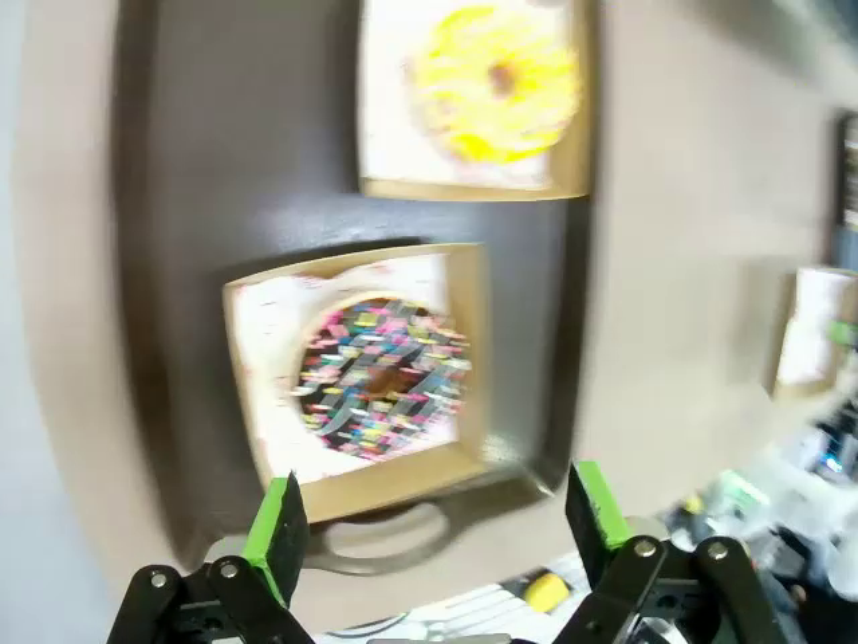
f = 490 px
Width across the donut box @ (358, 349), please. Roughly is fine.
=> 14 cm
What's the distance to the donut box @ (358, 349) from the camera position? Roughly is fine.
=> 24 cm
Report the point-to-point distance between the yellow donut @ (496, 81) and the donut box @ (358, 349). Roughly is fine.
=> 16 cm
